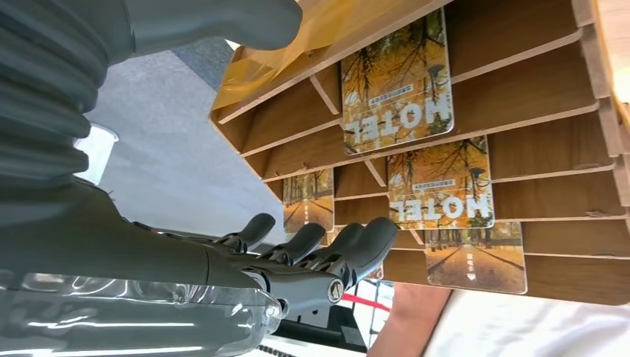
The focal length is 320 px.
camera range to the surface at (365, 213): 203 mm.
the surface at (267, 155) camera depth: 230 mm.
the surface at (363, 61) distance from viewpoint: 145 mm.
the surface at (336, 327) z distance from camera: 1007 mm.
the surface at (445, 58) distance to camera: 116 mm.
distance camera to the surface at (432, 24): 121 mm.
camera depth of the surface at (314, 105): 176 mm.
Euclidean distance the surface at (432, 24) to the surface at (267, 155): 141 mm.
